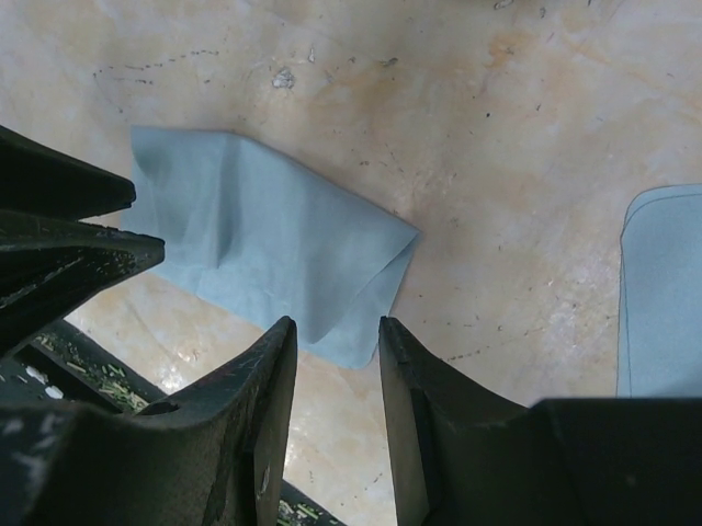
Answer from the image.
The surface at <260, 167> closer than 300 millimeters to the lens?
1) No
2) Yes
2

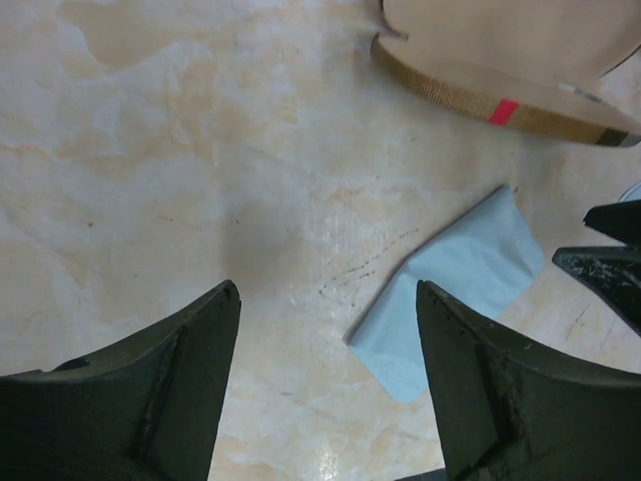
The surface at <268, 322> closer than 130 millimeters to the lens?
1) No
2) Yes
1

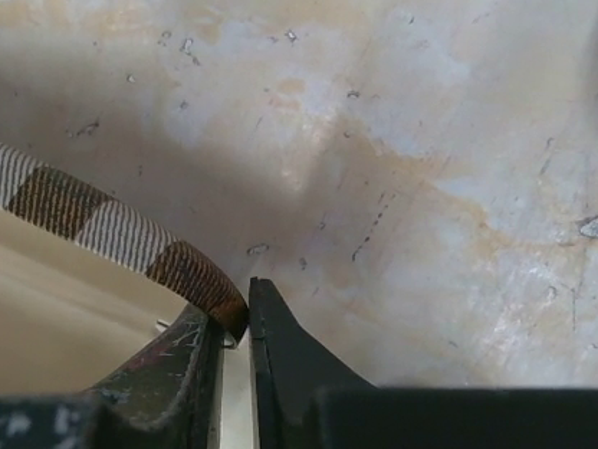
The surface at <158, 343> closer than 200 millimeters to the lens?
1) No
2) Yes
2

